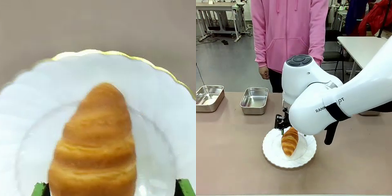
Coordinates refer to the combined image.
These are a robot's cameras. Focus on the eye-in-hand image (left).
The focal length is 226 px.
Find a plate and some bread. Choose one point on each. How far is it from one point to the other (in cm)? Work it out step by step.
Plate: pixel (2, 152), depth ≈ 18.8 cm
Bread: pixel (94, 170), depth ≈ 15.1 cm
Difference in the image plane ≈ 8.4 cm
Depth difference = 18.8 - 15.1 = 3.7 cm
Straight-line distance = sqrt(difference in the image plane^2 + depth difference^2) = sqrt(8.4^2 + 3.7^2) = 9.2 cm
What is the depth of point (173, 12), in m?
0.16
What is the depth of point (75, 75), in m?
0.17
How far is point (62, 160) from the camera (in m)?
0.16
